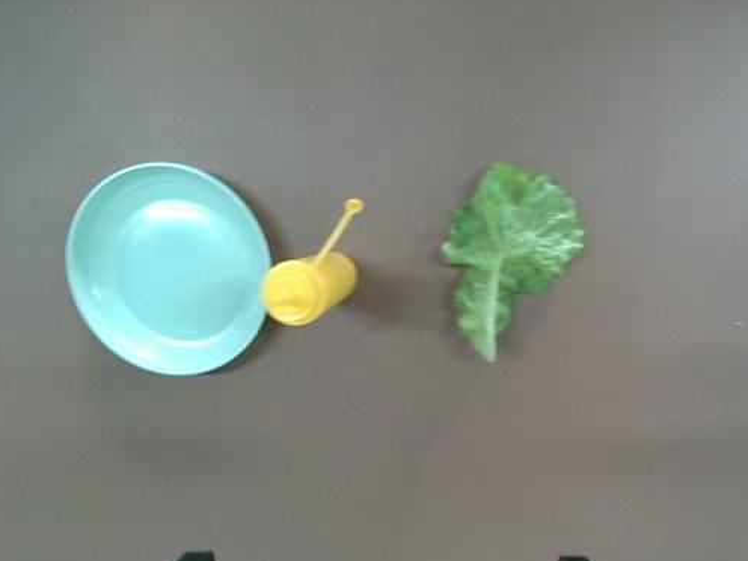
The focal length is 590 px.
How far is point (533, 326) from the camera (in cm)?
56.1
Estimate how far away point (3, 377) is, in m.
0.611
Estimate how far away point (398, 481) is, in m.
0.606
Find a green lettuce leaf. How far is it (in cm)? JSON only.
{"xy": [510, 254], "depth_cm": 52.5}
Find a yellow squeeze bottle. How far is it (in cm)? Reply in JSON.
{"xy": [309, 285], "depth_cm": 41.6}
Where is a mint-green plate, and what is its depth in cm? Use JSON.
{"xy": [166, 267], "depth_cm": 56.7}
